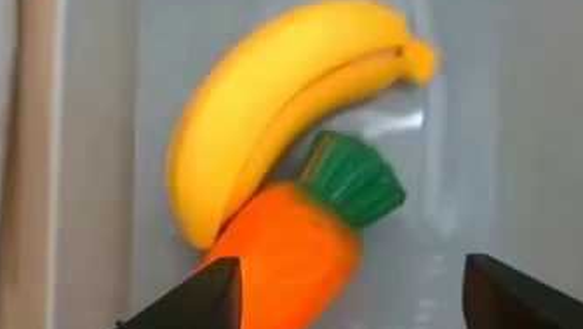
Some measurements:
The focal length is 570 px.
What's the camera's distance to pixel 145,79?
Pixel 145,79 sits about 191 millimetres away.
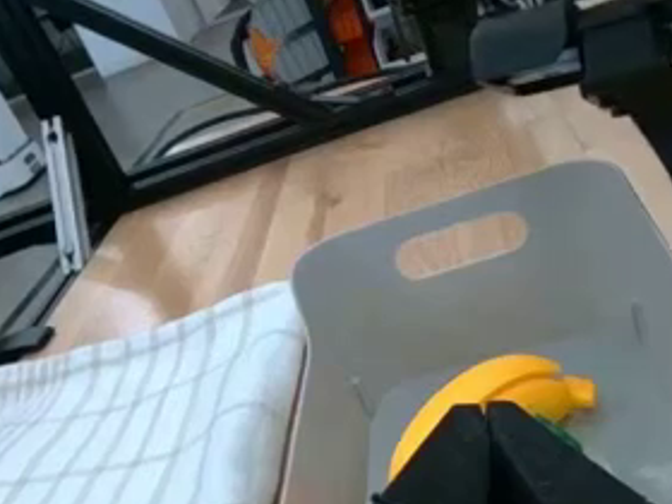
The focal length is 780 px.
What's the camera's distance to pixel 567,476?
Pixel 567,476 sits about 76 millimetres away.
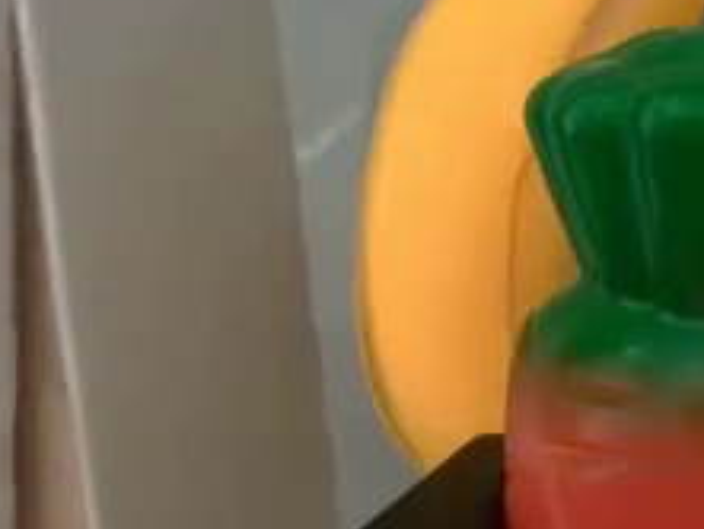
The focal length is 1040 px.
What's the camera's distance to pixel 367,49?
Pixel 367,49 sits about 172 millimetres away.
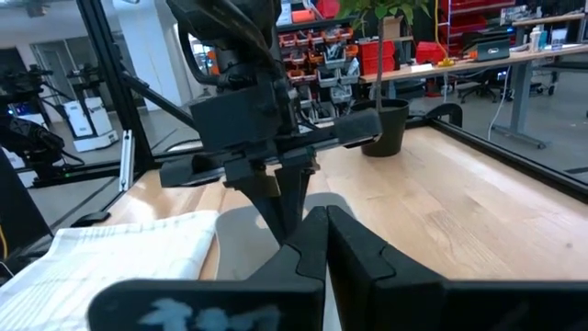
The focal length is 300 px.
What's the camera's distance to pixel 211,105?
Pixel 211,105 sits about 179 millimetres away.
